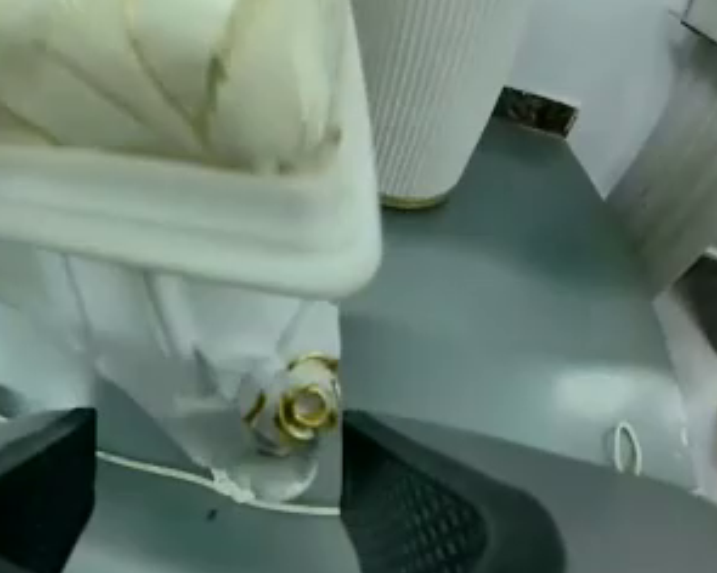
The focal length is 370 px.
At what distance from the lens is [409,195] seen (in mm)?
617

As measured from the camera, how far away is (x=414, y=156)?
0.555 meters

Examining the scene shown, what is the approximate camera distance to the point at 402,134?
526 mm

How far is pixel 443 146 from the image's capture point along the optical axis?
1.799 feet
